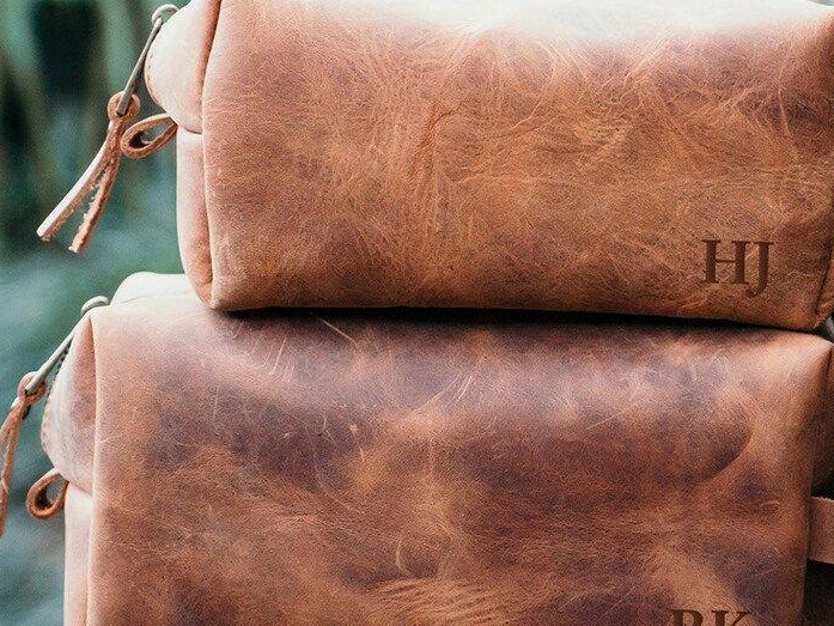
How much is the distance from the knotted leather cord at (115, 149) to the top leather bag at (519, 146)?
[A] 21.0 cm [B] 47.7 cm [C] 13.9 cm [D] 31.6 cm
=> C
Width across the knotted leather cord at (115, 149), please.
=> 1.4 cm
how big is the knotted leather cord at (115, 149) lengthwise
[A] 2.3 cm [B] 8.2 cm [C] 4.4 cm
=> B
